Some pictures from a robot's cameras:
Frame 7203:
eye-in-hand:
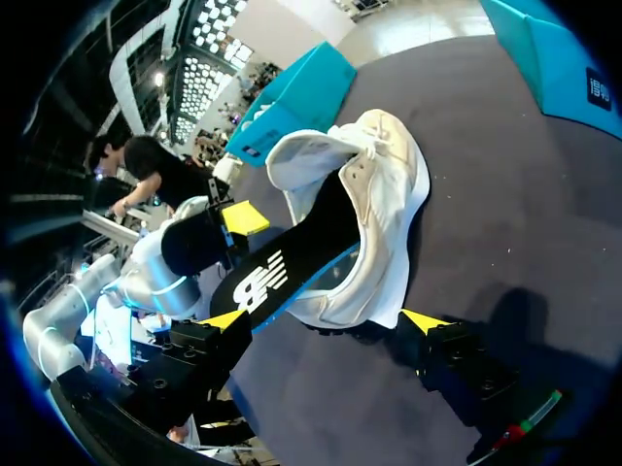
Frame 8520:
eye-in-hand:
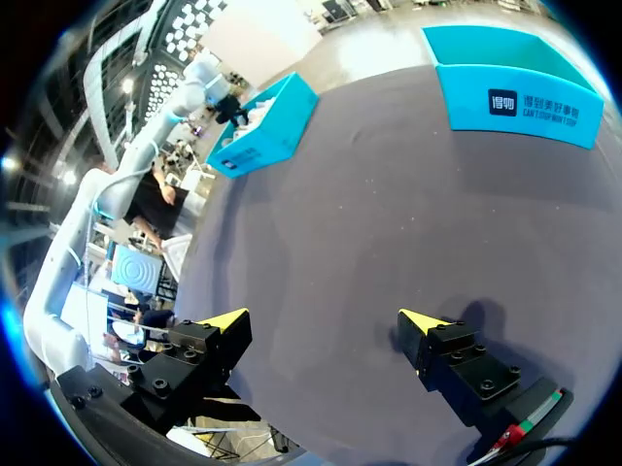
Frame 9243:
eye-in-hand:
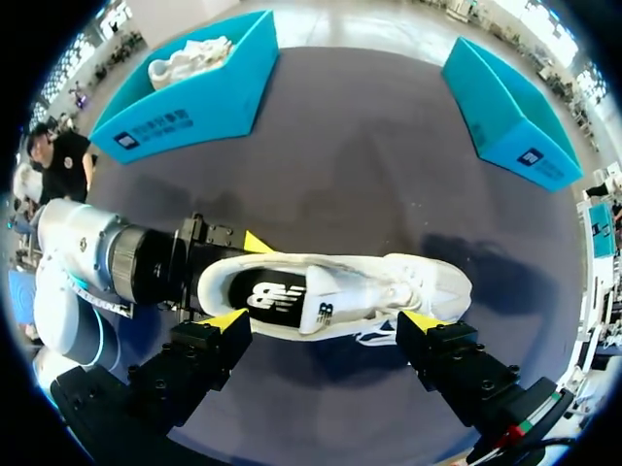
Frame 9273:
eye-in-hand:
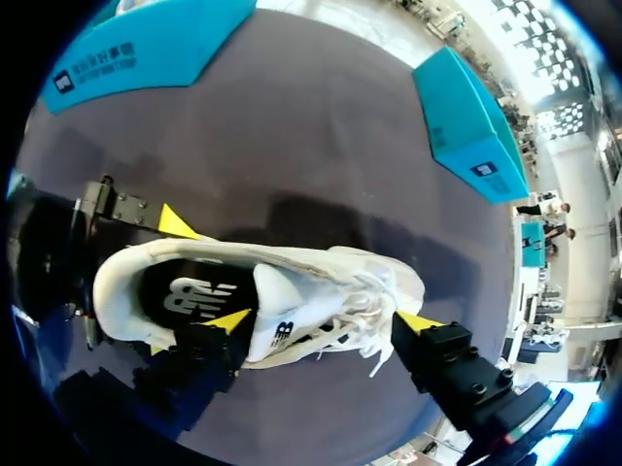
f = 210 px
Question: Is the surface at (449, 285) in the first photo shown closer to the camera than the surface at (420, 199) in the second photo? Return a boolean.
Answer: true

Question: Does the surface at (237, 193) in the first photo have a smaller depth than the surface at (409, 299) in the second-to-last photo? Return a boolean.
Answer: false

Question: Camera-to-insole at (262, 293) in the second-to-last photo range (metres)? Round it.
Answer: roughly 0.20 m

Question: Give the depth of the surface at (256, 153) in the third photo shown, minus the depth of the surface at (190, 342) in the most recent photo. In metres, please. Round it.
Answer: 0.21 m

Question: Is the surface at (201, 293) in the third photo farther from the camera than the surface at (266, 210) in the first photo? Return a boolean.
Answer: false

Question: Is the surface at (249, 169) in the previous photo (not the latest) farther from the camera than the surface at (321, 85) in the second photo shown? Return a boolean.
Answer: false

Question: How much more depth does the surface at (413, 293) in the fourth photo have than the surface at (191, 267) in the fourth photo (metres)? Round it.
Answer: roughly 0.06 m

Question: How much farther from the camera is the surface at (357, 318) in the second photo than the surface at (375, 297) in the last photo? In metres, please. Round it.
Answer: 0.14 m

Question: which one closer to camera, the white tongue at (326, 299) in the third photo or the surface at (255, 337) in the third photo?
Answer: the white tongue at (326, 299) in the third photo

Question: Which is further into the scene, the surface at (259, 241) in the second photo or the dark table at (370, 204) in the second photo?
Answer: the surface at (259, 241) in the second photo

